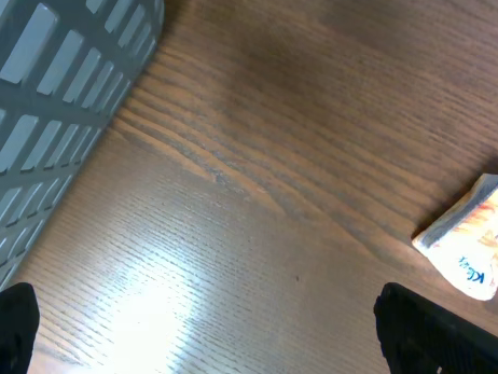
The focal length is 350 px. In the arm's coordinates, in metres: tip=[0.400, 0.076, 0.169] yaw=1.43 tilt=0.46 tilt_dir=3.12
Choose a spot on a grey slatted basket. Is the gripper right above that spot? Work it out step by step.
Grey slatted basket: at (0, 66)
Going straight down, the gripper lands at: (215, 223)
Offset right in the image ≈ -0.068 m
Offset up in the image ≈ 0.071 m
Image right, in the arm's axes = (cos(yaw), sin(yaw)) = (cos(1.43), sin(1.43)) = (0.140, 0.990)
Image up, in the arm's axes = (-sin(yaw), cos(yaw)) = (-0.990, 0.140)
Move = offset right * image right + offset up * image up = -0.068 * (0.140, 0.990) + 0.071 * (-0.990, 0.140) = (-0.080, -0.057) m
New position = tip + move = (0.400, 0.076) + (-0.080, -0.057) = (0.320, 0.019) m
Distance to move = sqrt((-0.080)^2 + (-0.057)^2) = 0.098 m
Lined up (within 0.02 m)? 0.098 >= 0.02, so no
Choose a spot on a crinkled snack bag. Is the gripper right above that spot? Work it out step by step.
Crinkled snack bag: at (474, 244)
Going straight down, the gripper lands at: (215, 223)
Offset right in the image ≈ 0.174 m
Offset up in the image ≈ -0.007 m
Image right, in the arm's axes = (cos(yaw), sin(yaw)) = (cos(1.43), sin(1.43)) = (0.140, 0.990)
Image up, in the arm's axes = (-sin(yaw), cos(yaw)) = (-0.990, 0.140)
Move = offset right * image right + offset up * image up = 0.174 * (0.140, 0.990) + (-0.007) * (-0.990, 0.140) = (0.031, 0.171) m
New position = tip + move = (0.400, 0.076) + (0.031, 0.171) = (0.431, 0.247) m
Distance to move = sqrt(0.031^2 + 0.171^2) = 0.174 m
Lined up (within 0.02 m)? 0.174 >= 0.02, so no
